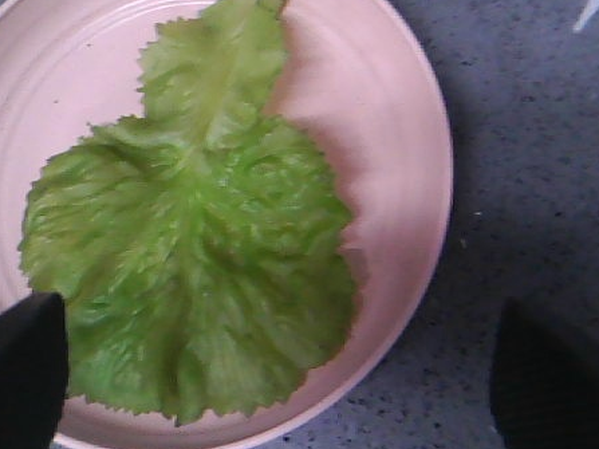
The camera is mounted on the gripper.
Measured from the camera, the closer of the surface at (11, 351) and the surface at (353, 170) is the surface at (11, 351).
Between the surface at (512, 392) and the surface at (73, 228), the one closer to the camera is the surface at (512, 392).
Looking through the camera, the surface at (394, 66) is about 25cm away.
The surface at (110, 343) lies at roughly 24cm from the camera.
